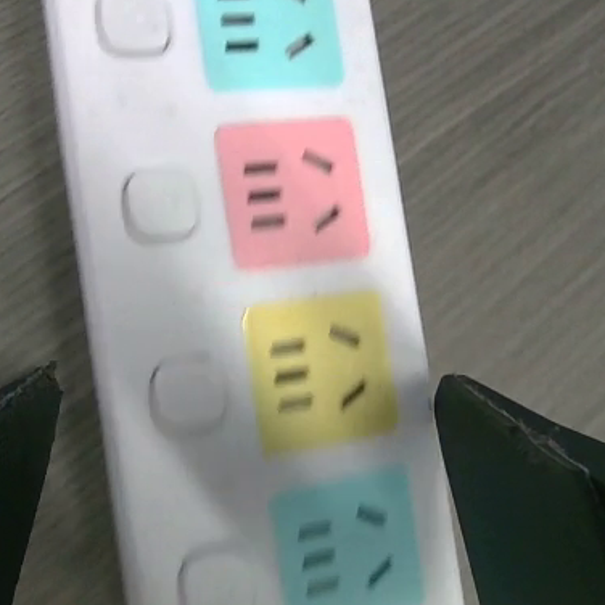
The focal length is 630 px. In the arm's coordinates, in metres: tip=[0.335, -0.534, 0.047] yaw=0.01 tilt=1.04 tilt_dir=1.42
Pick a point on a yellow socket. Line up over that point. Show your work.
Yellow socket: at (317, 374)
Spot straight below the gripper: (252, 388)
Error right in the picture ≈ 0.012 m
Error up in the picture ≈ 0.003 m
Picture right, in the arm's axes = (cos(yaw), sin(yaw)) = (cos(0.01), sin(0.01)) = (1.000, 0.010)
Picture up, in the arm's axes = (-sin(yaw), cos(yaw)) = (-0.010, 1.000)
Move = error right × picture right + error up × picture up = 0.012 × (1.000, 0.010) + 0.003 × (-0.010, 1.000) = (0.012, 0.003) m
Target = tip + move = (0.335, -0.534) + (0.012, 0.003) = (0.347, -0.531) m
Distance to move = √(0.012² + 0.003²) = 0.012 m
Lined up before the move (within 0.02 m)? 0.012 < 0.02, so yes
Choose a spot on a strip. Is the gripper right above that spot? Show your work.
Strip: at (97, 163)
Spot straight below the gripper: (252, 388)
Error right in the picture ≈ -0.038 m
Error up in the picture ≈ 0.045 m
Picture right, in the arm's axes = (cos(yaw), sin(yaw)) = (cos(0.01), sin(0.01)) = (1.000, 0.010)
Picture up, in the arm's axes = (-sin(yaw), cos(yaw)) = (-0.010, 1.000)
Move = error right × picture right + error up × picture up = -0.038 × (1.000, 0.010) + 0.045 × (-0.010, 1.000) = (-0.038, 0.045) m
Target = tip + move = (0.335, -0.534) + (-0.038, 0.045) = (0.297, -0.489) m
Distance to move = √((-0.038)² + 0.045²) = 0.059 m
Lined up (within 0.02 m)? 0.059 ≥ 0.02, so no
